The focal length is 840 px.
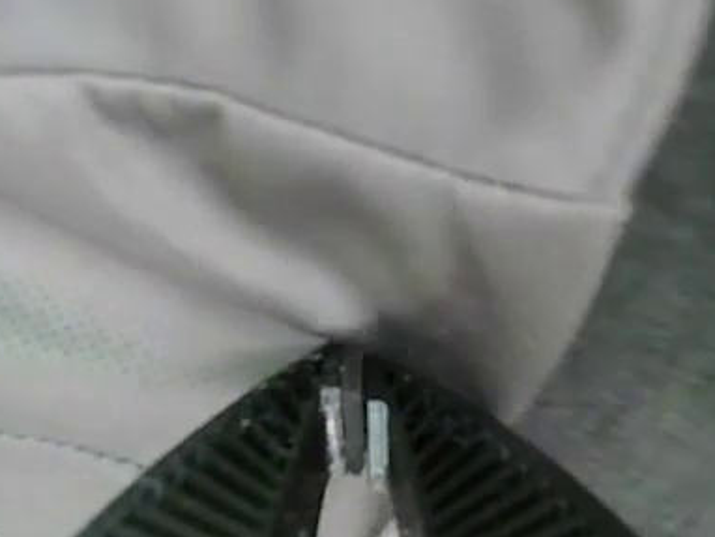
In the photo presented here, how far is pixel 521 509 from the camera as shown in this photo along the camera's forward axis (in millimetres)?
96

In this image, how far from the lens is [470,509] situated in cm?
9.7

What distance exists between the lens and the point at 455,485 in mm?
101

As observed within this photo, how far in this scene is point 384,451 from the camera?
0.388 ft

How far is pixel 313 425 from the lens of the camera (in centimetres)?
11.5

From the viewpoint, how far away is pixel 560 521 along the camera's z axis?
0.094 metres

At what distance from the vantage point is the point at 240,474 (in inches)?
4.05
